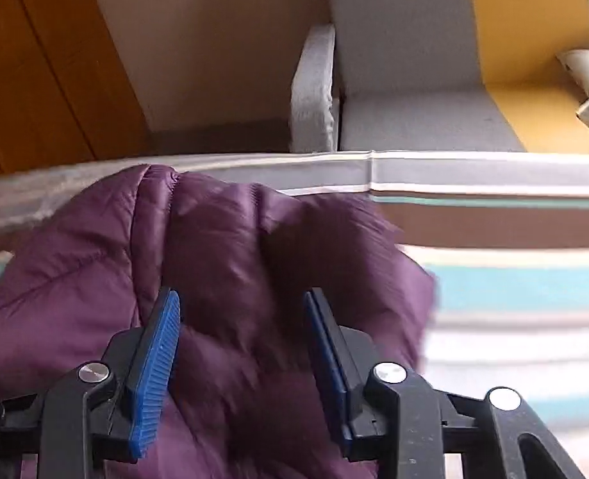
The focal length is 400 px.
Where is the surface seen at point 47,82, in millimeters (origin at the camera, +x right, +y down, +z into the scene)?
(-811, -513, 1048)

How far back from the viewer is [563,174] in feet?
1.075

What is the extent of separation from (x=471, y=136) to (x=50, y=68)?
1272mm

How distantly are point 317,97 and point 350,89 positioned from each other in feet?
1.296

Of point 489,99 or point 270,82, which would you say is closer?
point 489,99

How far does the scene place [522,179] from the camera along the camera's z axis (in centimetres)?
33.6

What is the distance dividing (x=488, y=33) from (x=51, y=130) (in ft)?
4.365

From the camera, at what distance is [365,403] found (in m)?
0.076

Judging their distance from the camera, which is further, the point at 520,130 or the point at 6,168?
the point at 6,168

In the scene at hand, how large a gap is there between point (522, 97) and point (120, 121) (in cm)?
141.4

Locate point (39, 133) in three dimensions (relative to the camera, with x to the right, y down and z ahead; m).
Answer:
(-0.813, -0.329, 1.045)

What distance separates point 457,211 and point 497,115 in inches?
23.36

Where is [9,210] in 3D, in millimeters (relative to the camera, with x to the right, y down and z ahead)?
(-459, -39, 520)

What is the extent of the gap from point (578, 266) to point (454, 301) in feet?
0.380

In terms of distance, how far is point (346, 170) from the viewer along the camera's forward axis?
39.0cm

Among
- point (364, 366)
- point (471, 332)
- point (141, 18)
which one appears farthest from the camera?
point (141, 18)

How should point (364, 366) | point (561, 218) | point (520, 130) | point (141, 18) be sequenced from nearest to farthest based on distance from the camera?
point (364, 366)
point (561, 218)
point (520, 130)
point (141, 18)

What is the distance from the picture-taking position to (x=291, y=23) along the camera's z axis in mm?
1176

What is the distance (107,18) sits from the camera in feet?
4.115

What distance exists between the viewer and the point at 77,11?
1.118 metres

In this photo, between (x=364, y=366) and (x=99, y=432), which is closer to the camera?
(x=99, y=432)

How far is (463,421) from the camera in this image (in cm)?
7.0

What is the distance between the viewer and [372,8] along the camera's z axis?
0.824m
